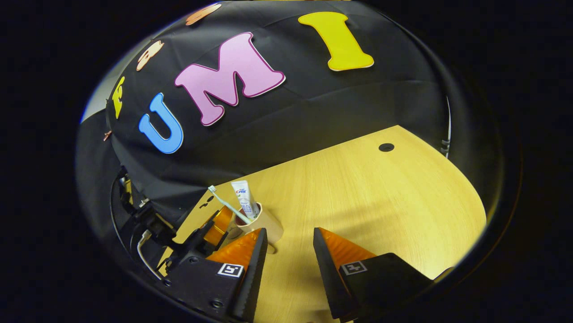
Question: Please report the distance between the lens and the surface at x=214, y=87. [centimeters]
Answer: 39.4

Question: depth from camera for the surface at x=317, y=74
[centimeters]
Answer: 36.9

Question: What's the camera depth reading for the surface at x=357, y=75? [centimeters]
Answer: 34.9

